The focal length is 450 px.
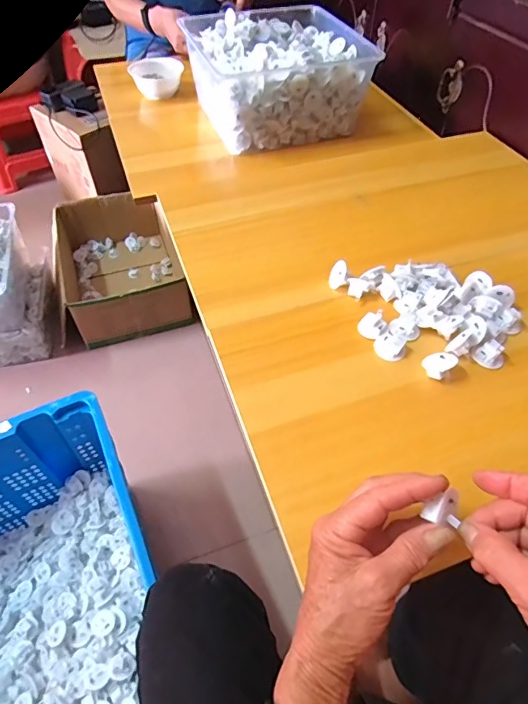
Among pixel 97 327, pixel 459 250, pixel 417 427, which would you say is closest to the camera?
pixel 417 427

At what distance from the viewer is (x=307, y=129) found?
828 millimetres

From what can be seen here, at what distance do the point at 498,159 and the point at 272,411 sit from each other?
590 mm

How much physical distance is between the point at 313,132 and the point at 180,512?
78.5cm

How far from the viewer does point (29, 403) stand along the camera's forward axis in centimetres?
107.5

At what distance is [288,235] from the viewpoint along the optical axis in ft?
2.008

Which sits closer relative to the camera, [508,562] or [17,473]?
[508,562]

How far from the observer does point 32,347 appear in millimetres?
1104

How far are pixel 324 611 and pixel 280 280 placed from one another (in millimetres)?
375

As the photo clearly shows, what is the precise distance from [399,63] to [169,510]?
116.9cm

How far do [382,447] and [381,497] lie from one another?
0.371ft

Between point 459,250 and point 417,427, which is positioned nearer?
point 417,427

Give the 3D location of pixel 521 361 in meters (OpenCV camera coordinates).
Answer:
(0.273, 0.010, 0.474)

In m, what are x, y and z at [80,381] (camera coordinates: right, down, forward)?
(-0.456, 0.073, 1.111)

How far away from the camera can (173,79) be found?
37.77 inches

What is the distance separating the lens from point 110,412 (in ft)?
3.473

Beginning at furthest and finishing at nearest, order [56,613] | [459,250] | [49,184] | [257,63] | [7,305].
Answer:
1. [49,184]
2. [7,305]
3. [257,63]
4. [56,613]
5. [459,250]

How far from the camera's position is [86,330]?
109.5 centimetres

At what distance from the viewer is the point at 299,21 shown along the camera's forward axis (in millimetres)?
927

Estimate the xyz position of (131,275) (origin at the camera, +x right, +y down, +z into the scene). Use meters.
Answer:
(-0.397, -0.229, 1.336)

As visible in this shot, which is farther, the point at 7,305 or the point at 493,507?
the point at 7,305

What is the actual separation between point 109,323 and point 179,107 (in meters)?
0.520

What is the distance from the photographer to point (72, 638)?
2.119 ft
